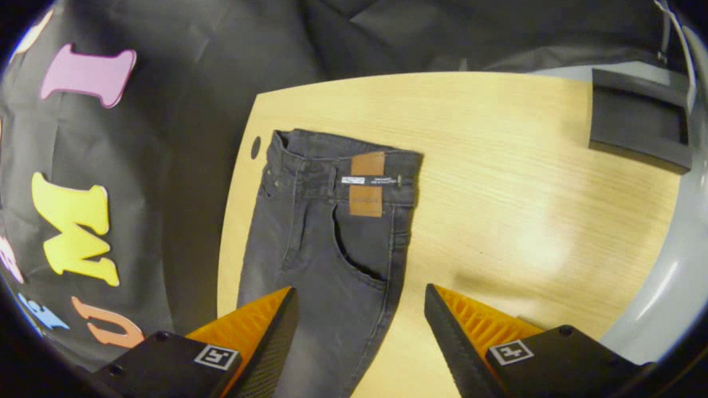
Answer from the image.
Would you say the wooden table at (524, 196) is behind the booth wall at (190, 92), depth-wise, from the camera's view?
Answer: no
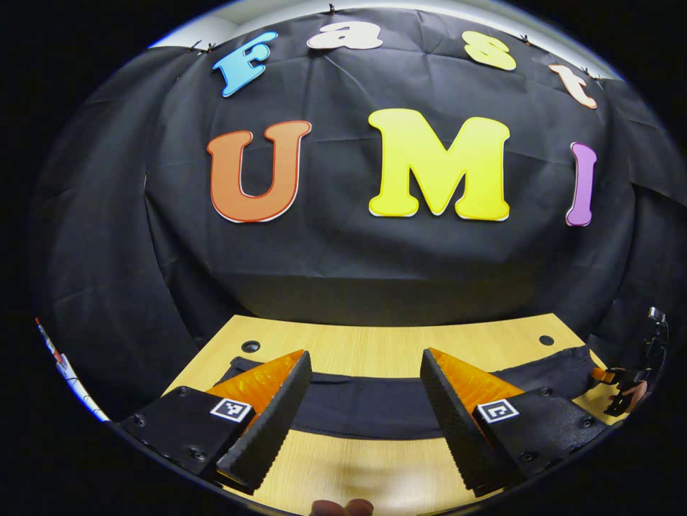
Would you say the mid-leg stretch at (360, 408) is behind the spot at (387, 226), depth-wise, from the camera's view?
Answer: no
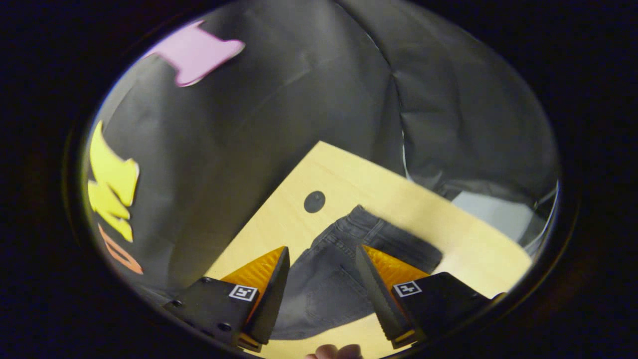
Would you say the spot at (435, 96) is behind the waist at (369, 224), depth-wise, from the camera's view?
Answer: yes
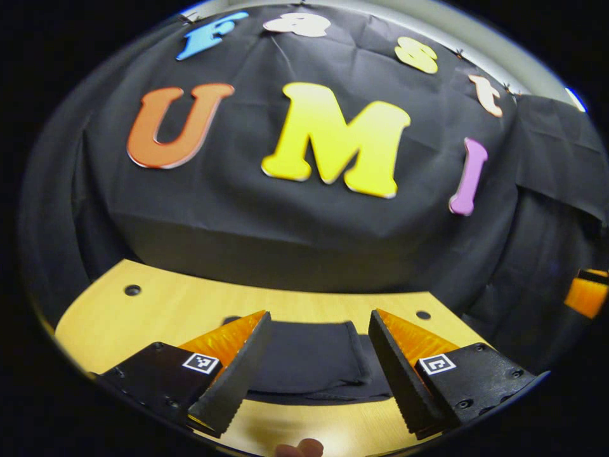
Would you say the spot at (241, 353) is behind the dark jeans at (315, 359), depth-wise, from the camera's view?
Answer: no
